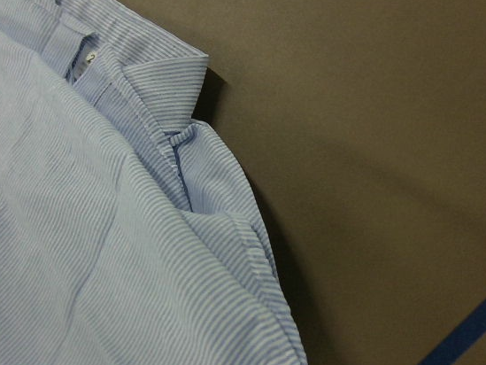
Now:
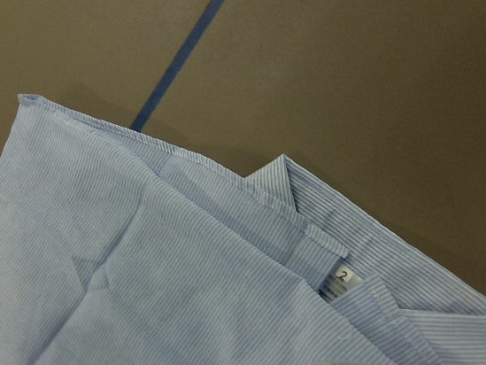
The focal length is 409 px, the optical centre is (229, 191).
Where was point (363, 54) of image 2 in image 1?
out of view
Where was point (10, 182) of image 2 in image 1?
out of view
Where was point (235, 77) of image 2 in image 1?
out of view
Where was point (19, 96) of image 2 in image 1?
out of view
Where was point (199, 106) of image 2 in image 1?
out of view
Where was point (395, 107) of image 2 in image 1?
out of view
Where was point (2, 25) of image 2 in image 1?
out of view
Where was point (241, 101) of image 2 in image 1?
out of view
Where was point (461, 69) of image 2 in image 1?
out of view
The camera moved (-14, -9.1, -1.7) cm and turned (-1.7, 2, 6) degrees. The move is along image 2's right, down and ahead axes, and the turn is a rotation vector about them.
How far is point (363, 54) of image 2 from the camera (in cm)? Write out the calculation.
Same point in image 1: out of view, so can't triangulate
Depth by eye: about 28.3 cm
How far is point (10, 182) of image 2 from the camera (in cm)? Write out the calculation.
Same point in image 1: out of view, so can't triangulate
Depth by eye: about 36.4 cm
